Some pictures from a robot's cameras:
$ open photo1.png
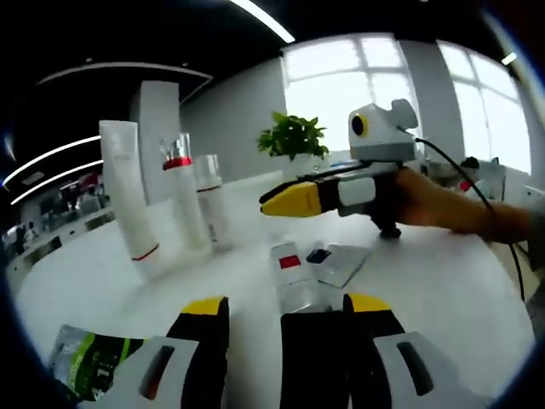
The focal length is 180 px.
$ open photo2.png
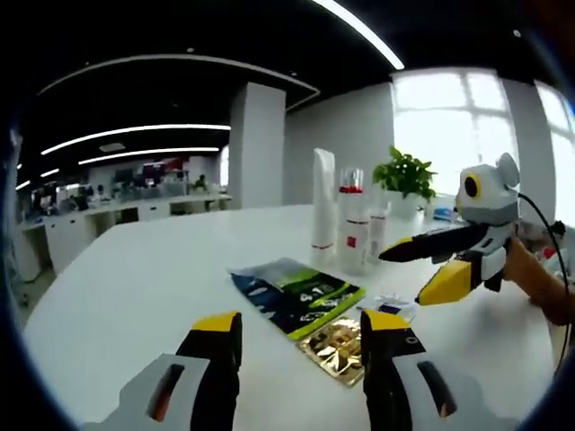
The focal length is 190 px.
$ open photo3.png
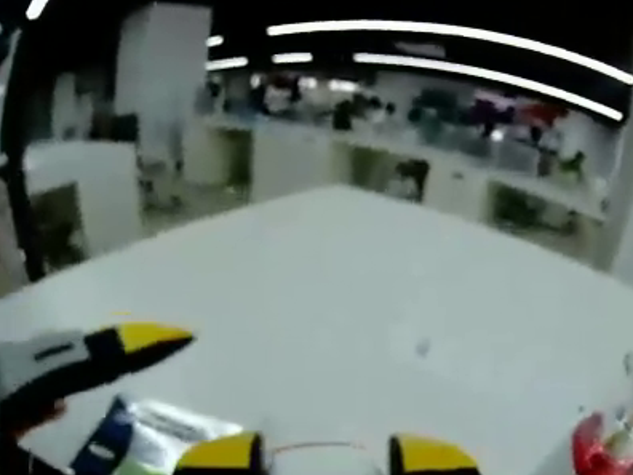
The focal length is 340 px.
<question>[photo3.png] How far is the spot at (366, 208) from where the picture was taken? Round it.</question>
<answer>The depth is 32 inches.</answer>
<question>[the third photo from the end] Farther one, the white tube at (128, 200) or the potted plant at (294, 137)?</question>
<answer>The potted plant, I'd say.</answer>
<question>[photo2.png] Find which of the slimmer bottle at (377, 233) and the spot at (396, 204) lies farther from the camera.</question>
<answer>The spot at (396, 204) is farther.</answer>
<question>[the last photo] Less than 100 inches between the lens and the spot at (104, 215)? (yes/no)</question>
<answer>yes</answer>
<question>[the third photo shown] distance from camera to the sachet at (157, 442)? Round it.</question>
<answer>8 inches from the camera.</answer>
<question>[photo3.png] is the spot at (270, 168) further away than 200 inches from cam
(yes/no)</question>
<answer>no</answer>
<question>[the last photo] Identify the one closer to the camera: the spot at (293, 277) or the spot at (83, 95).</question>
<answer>The spot at (293, 277), by the look of it.</answer>
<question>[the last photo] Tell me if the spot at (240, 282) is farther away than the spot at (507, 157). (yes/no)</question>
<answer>no</answer>
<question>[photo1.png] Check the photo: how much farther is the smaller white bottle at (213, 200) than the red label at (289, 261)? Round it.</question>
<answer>The smaller white bottle at (213, 200) is 3 inches farther back.</answer>
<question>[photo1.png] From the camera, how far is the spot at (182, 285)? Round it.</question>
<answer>Close to 6 inches.</answer>
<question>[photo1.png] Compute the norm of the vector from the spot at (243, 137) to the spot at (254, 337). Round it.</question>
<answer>I get 113 inches.</answer>
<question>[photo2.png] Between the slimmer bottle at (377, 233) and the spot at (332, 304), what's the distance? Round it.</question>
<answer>The distance is about 7 inches.</answer>
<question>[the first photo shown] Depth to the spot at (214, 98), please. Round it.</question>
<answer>Roughly 103 inches.</answer>
